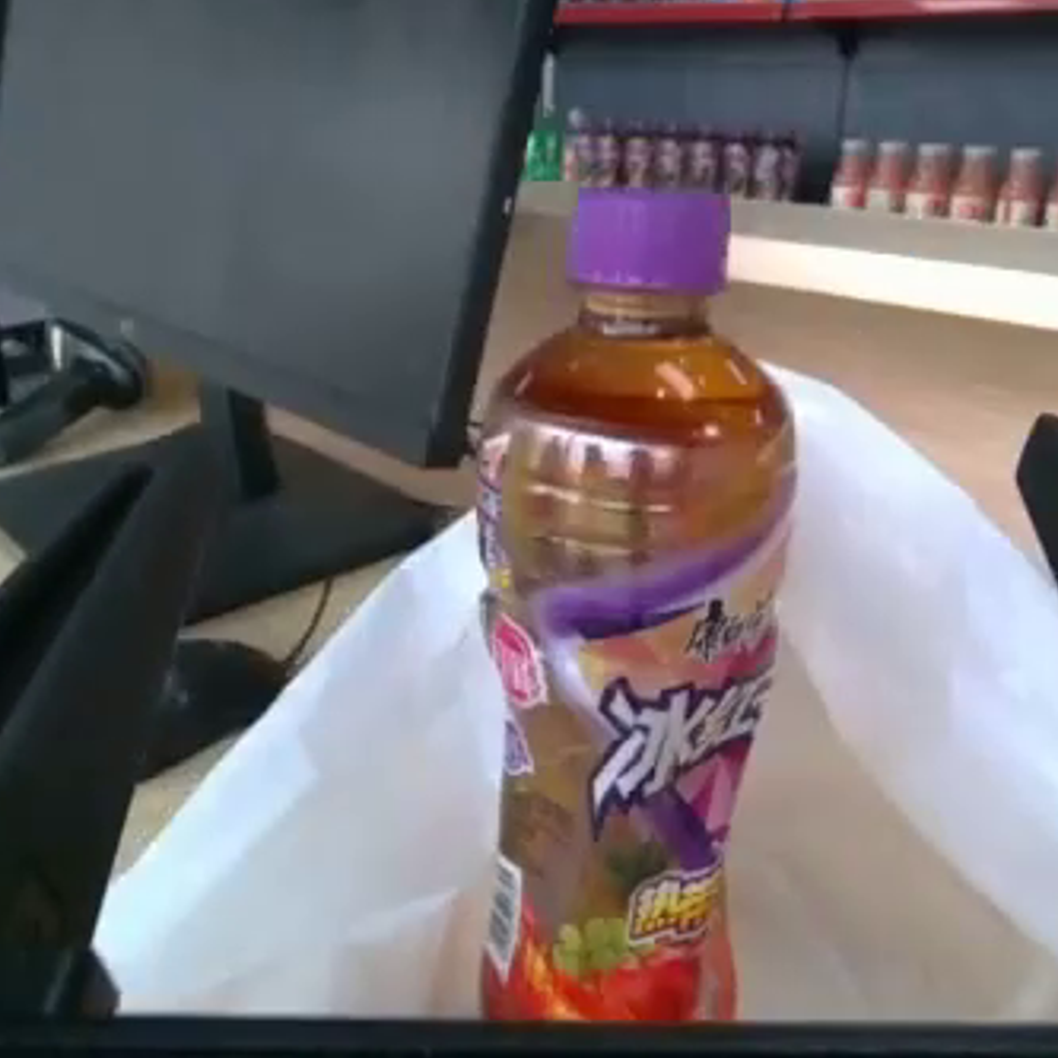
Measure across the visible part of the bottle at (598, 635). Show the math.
True span ≈ 5.9 cm
Edge pixels: (484, 635), (776, 635)
Apparent span = 776 − 484 = 292 px
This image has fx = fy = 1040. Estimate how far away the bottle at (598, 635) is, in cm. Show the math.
Distance = focal length × true span ÷ apparent span = 1040 × 5.9 ÷ 292 = 21.0 cm
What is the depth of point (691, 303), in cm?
19.7
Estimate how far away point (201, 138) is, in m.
0.49
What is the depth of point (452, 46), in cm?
36.8
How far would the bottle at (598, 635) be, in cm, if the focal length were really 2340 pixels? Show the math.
Distance = focal length × true span ÷ apparent span = 2340 × 5.9 ÷ 292 = 47.3 cm
